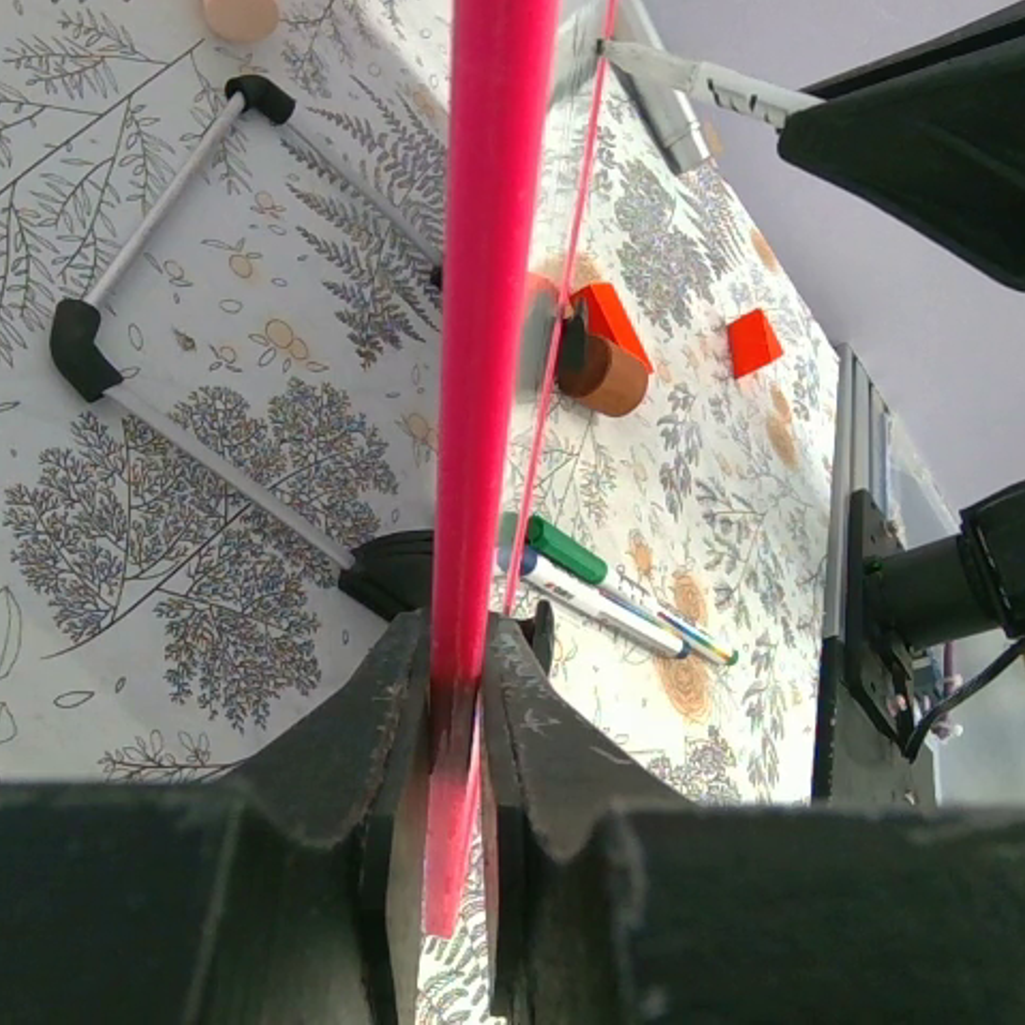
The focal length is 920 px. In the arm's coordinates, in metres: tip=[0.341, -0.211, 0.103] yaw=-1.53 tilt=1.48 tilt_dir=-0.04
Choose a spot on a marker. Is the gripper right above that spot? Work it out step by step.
Marker: pixel (544, 576)
Going straight down, the gripper lands at: (158, 767)
Error right in the picture ~ 0.128 m
Error up in the picture ~ 0.098 m
Picture right, in the arm's axes = (cos(yaw), sin(yaw)) = (cos(-1.53), sin(-1.53)) = (0.041, -0.999)
Picture up, in the arm's axes = (-sin(yaw), cos(yaw)) = (0.999, 0.041)
Move = error right * picture right + error up * picture up = 0.128 * (0.041, -0.999) + 0.098 * (0.999, 0.041) = (0.103, -0.124) m
Goal = tip + move = (0.341, -0.211) + (0.103, -0.124) = (0.444, -0.335) m
Distance to move = sqrt(0.103**2 + (-0.124)**2) = 0.161 m
Lined up (within 0.02 m)? 0.161 >= 0.02, so no
